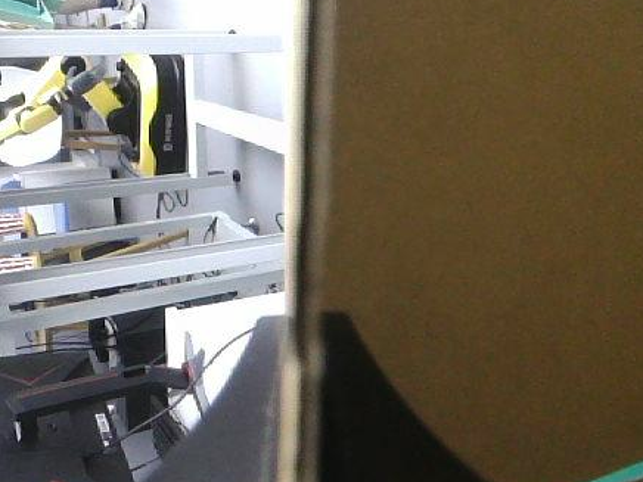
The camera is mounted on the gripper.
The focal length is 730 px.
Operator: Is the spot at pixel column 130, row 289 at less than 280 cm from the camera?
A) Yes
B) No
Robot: A
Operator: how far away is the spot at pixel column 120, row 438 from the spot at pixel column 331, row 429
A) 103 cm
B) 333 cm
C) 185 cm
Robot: C
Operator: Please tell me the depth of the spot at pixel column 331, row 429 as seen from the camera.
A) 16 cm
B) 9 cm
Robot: B
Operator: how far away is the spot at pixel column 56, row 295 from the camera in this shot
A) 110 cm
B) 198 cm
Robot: B
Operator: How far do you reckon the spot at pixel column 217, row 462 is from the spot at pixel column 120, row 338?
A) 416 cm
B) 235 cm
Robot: B
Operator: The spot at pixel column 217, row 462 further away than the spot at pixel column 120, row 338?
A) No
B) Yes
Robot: A
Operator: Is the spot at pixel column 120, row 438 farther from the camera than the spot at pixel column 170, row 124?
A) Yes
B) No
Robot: B
